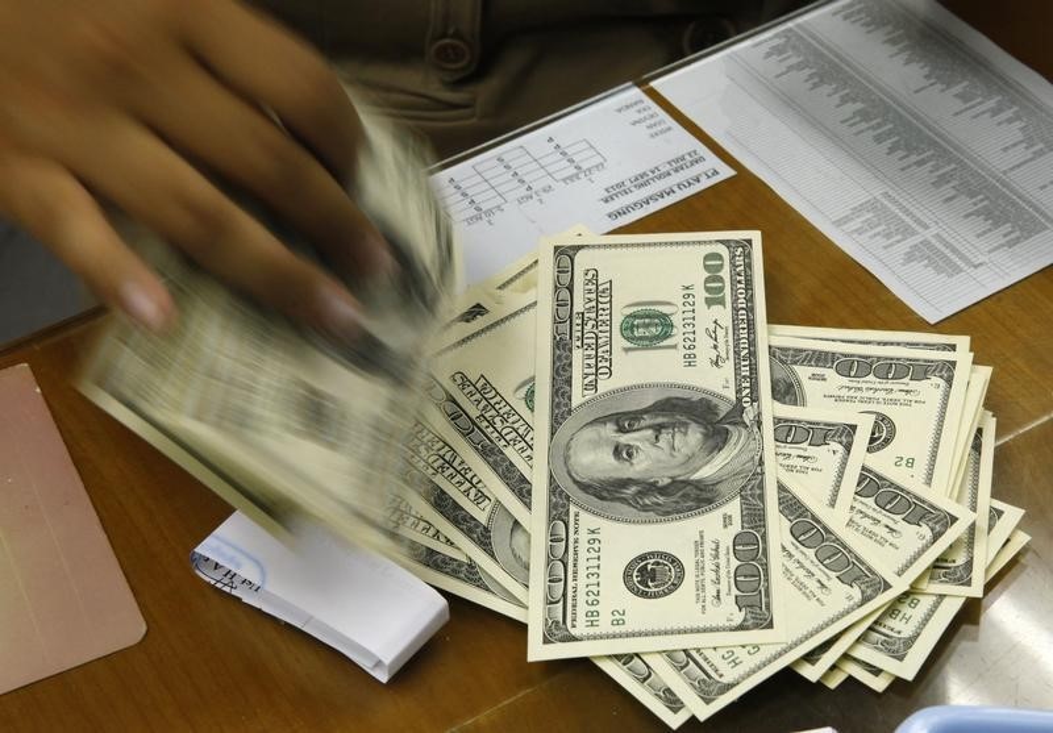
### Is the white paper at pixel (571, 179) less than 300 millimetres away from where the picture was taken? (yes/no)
No

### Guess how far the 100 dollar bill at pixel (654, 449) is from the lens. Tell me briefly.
605 millimetres from the camera.

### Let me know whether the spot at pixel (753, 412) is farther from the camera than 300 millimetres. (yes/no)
Yes

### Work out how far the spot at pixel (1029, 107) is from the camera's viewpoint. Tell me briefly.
731 millimetres or so.

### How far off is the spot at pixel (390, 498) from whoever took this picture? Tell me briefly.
Around 590 millimetres.

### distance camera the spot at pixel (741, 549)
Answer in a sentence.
The depth is 583 millimetres.

